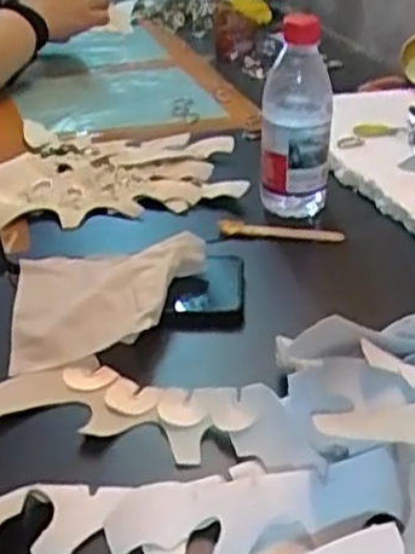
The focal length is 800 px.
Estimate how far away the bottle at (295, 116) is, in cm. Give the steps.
Endpoints: (299, 13), (295, 219)
True span: about 18.5 cm
Span in the image = sqrt((299 - 295)^2 + (219 - 13)^2) = 206 px
Depth = focal length * true span / span in the image = 800 * 18.5 / 206 = 71.8 cm
